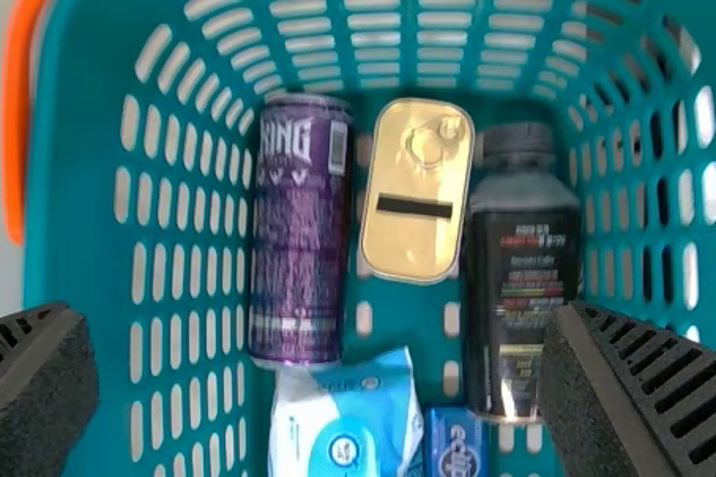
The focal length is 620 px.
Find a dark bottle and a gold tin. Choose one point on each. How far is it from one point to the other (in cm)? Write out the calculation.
Dark bottle: pixel (521, 275), depth ≈ 32.7 cm
Gold tin: pixel (417, 191), depth ≈ 34.9 cm
Difference across the image ≈ 7.1 cm
Depth difference = 34.9 − 32.7 = 2.2 cm
Total distance = √(difference across the image² + depth difference²) = √(7.1² + 2.2²) = 7.4 cm
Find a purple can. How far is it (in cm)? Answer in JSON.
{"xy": [298, 228], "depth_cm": 34.5}
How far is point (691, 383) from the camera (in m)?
0.089
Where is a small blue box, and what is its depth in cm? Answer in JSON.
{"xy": [456, 468], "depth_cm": 37.3}
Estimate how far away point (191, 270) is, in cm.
31.3
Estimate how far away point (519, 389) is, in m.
0.329
